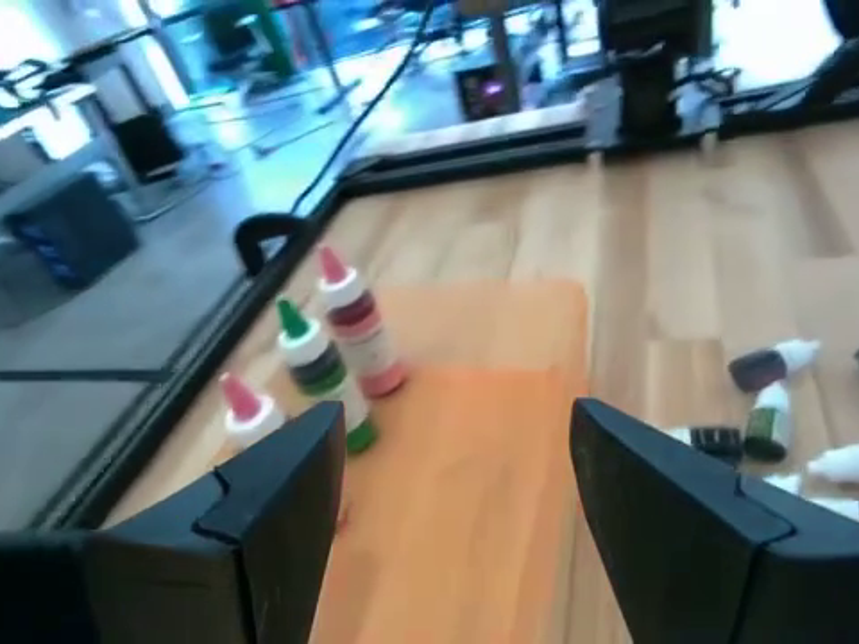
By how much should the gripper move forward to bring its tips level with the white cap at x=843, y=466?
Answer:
13.3 cm.
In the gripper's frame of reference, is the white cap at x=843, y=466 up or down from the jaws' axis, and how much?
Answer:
9.5 cm down.
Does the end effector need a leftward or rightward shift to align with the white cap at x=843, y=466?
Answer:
Right.
